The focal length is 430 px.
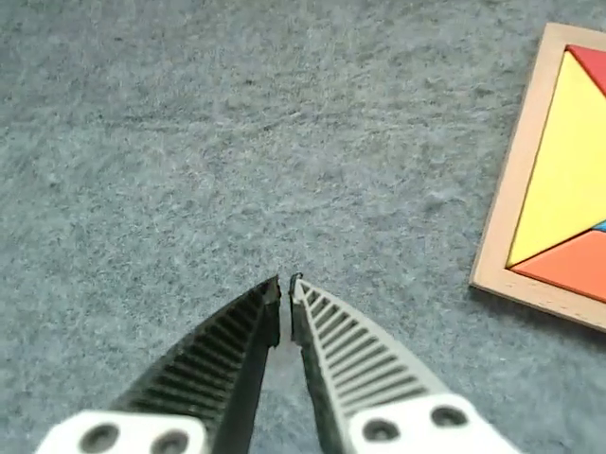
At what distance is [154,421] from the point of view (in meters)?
0.07

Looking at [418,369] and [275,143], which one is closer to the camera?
[418,369]

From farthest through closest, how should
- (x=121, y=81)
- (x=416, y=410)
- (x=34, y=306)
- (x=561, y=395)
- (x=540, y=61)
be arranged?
1. (x=121, y=81)
2. (x=34, y=306)
3. (x=540, y=61)
4. (x=561, y=395)
5. (x=416, y=410)

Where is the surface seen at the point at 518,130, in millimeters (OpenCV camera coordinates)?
(87, -39, 173)

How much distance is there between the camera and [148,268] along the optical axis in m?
0.19

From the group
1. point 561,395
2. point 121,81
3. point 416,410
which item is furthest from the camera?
point 121,81

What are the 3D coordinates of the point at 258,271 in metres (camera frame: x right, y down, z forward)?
(-0.019, 0.020, 0.185)

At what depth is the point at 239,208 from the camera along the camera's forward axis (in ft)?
0.64

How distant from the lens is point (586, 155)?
0.17 meters

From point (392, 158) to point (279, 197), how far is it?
0.173 feet

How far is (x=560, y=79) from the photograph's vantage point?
17.5 centimetres

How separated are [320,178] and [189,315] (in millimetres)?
83

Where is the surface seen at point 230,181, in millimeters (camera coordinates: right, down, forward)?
(-33, -21, 198)

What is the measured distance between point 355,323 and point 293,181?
0.324ft

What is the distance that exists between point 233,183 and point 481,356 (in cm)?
12.7

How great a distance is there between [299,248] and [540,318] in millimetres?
98

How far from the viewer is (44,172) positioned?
8.45 inches

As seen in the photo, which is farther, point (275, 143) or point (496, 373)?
point (275, 143)

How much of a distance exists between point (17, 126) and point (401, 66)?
0.648 feet

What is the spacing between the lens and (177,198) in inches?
7.86

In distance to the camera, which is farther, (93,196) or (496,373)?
(93,196)

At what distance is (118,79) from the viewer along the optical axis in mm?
220

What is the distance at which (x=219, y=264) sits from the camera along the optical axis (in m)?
0.19
